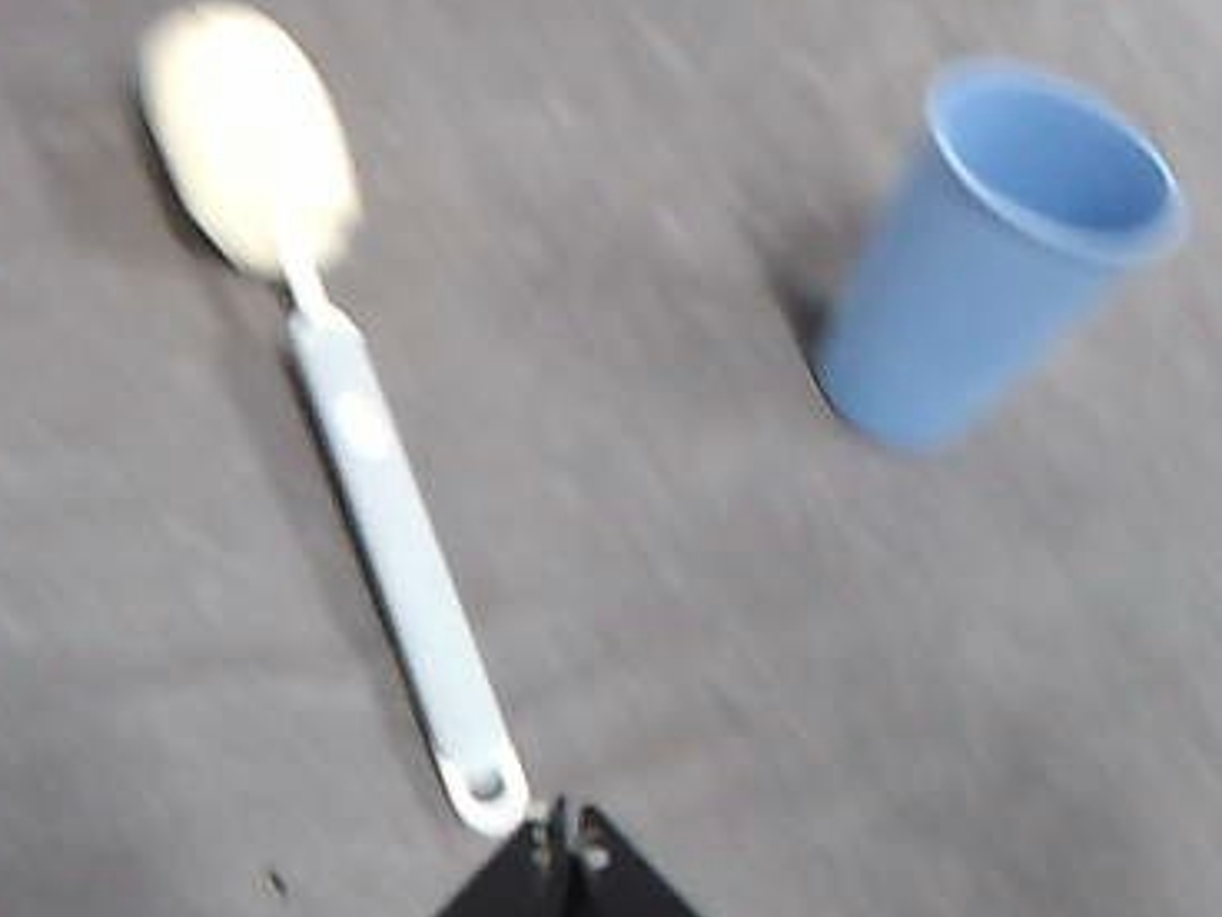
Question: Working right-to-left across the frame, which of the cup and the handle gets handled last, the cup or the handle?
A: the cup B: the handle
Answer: B: the handle

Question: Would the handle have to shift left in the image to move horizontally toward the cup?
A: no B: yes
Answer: A: no

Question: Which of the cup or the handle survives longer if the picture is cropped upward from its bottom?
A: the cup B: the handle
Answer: A: the cup

